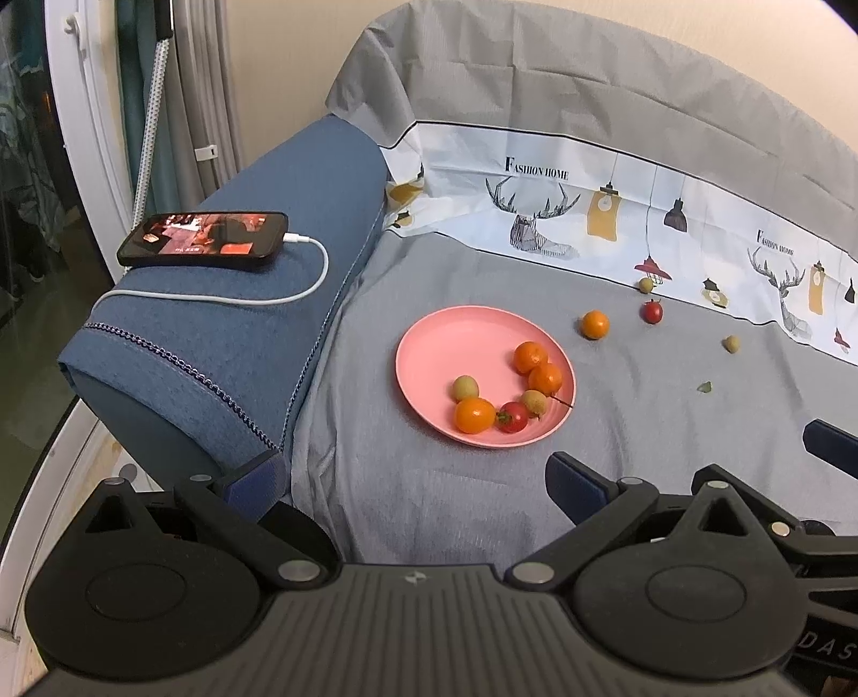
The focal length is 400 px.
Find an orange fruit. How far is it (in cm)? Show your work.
Location: (529, 356)
Opposite edges: (513, 364), (543, 347)
Size in pixels = sqrt((543 - 513)^2 + (364 - 347)^2) = 34 px
Physical size ≈ 4.0 cm
Depth = focal length * physical size / size in pixels = 400 * 4.0 / 34 = 47.1 cm
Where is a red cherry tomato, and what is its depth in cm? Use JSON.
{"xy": [513, 415], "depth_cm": 38.6}
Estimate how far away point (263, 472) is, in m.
0.118
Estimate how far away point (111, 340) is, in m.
0.233
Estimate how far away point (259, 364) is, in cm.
30.0
